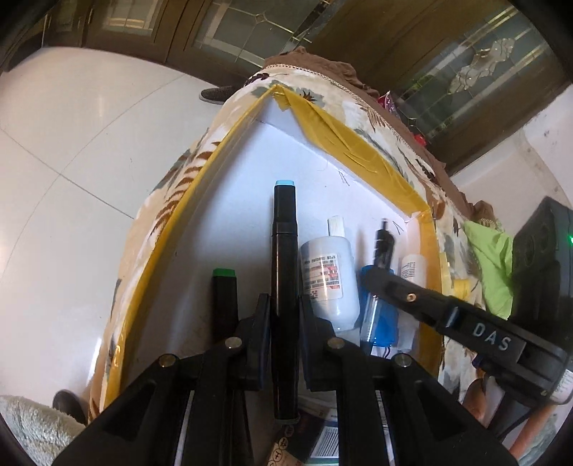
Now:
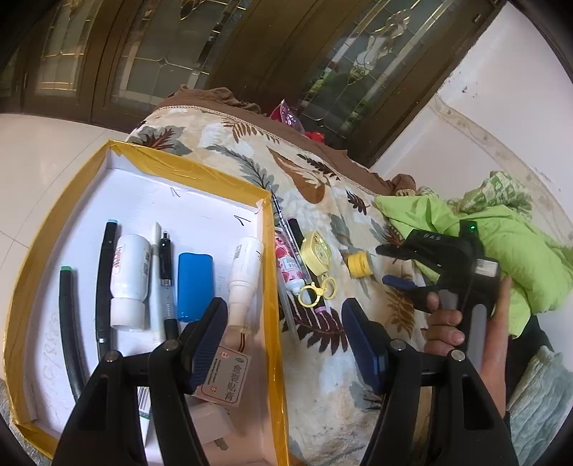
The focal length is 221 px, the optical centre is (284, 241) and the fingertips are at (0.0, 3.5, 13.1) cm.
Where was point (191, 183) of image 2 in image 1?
[361, 173]
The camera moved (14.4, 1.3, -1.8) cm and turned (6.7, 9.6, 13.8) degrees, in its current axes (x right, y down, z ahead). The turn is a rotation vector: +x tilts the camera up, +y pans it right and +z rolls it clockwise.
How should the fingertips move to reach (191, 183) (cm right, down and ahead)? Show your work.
Match in image 1: (361, 173)
Lens distortion: too large to triangulate
Depth ≈ 25.1 cm
Right of the camera ≈ -11.7 cm
Down from the camera ≈ -7.3 cm
From the fingertips = (right, down, depth) - fingertips = (-11.7, -7.3, 25.1) - (0.0, 3.5, 13.1) = (-11.7, -10.8, 12.0) cm
Between the fingers? no
